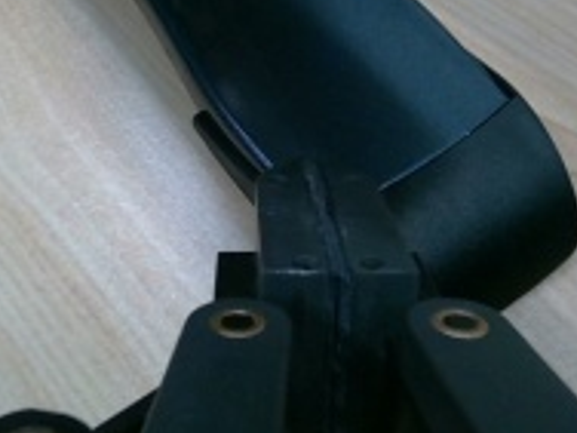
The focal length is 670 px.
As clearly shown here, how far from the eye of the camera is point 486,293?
0.11 metres

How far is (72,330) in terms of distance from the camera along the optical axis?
0.392 ft

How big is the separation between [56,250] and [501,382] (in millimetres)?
91

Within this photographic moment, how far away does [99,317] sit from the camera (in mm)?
120

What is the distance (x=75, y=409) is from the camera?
114 millimetres

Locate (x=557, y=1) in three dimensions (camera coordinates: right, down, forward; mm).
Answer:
(60, -48, 149)

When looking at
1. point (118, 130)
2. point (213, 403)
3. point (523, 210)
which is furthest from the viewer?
point (118, 130)

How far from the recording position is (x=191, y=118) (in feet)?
0.45

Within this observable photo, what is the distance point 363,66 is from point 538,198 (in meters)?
0.04

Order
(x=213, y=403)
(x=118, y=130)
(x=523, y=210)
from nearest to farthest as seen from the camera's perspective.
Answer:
(x=213, y=403) < (x=523, y=210) < (x=118, y=130)

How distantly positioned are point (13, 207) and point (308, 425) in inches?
3.21

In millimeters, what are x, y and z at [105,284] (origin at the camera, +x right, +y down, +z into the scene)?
(-34, 12, 123)

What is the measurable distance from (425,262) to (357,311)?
23 mm

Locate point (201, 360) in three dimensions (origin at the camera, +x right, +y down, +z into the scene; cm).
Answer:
(-0.8, 1.4, 6.4)

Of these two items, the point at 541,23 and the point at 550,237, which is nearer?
the point at 550,237

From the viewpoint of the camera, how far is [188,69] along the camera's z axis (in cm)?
13.4

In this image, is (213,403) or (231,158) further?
(231,158)

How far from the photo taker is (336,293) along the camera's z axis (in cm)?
7.5

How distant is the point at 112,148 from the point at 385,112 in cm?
6.0

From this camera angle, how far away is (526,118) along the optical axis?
0.12 metres

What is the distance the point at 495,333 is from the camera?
0.07m

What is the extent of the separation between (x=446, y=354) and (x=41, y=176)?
9.7 centimetres

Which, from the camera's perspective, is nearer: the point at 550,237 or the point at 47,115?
the point at 550,237
